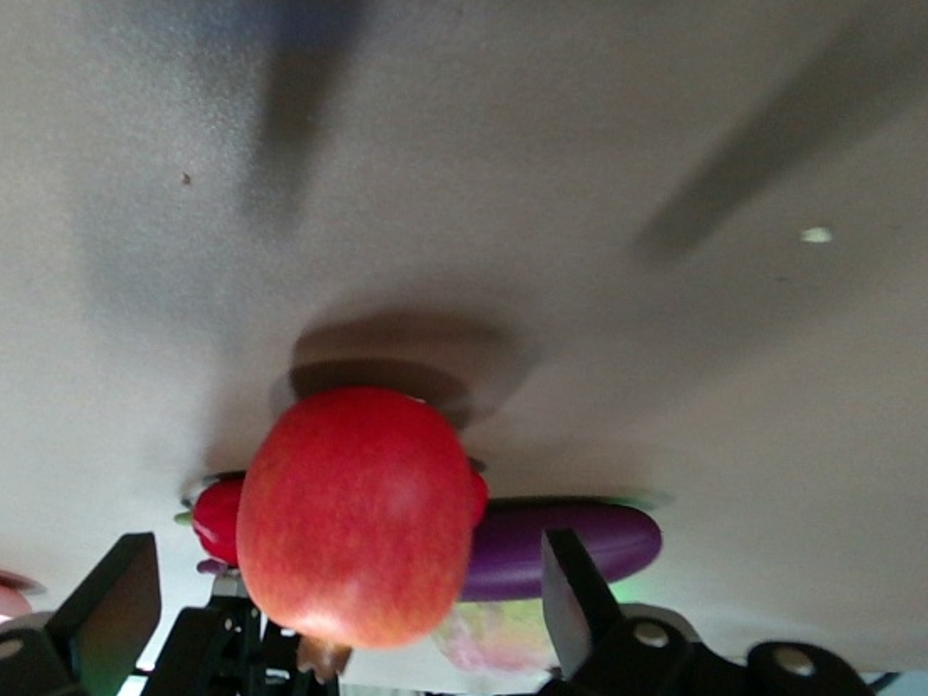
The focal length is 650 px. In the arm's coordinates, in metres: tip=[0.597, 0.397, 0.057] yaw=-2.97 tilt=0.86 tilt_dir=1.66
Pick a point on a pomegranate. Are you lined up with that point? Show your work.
Pomegranate: at (358, 511)
Spot straight below the gripper: (361, 455)
Error right in the image ≈ 0.001 m
Error up in the image ≈ -0.007 m
Image right, in the arm's axes = (cos(yaw), sin(yaw)) = (cos(-2.97), sin(-2.97)) = (-0.985, -0.171)
Image up, in the arm's axes = (-sin(yaw), cos(yaw)) = (0.171, -0.985)
Move = error right * image right + error up * image up = 0.001 * (-0.985, -0.171) + (-0.007) * (0.171, -0.985) = (-0.002, 0.007) m
Goal = tip + move = (0.597, 0.397) + (-0.002, 0.007) = (0.595, 0.404) m
Distance to move = sqrt((-0.002)^2 + 0.007^2) = 0.007 m
Lined up (within 0.02 m)? 0.007 < 0.02, so yes
